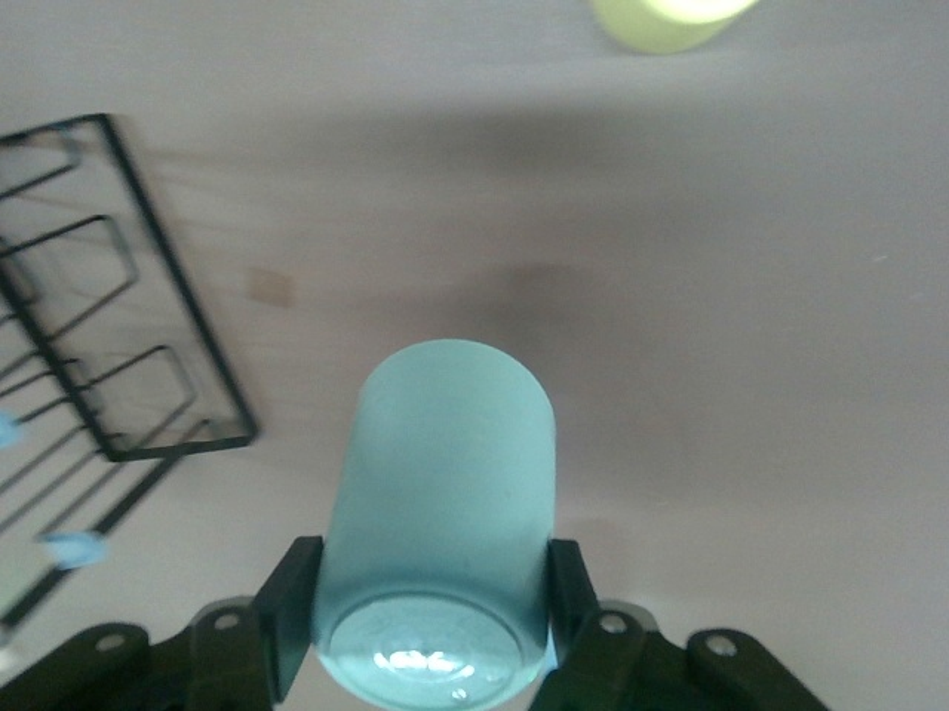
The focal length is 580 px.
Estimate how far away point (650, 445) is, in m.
0.380
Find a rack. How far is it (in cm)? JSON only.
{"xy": [120, 388], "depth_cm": 41.0}
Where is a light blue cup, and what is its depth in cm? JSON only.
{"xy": [430, 613], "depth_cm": 12.1}
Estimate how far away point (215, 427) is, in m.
0.415
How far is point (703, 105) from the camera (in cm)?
28.4
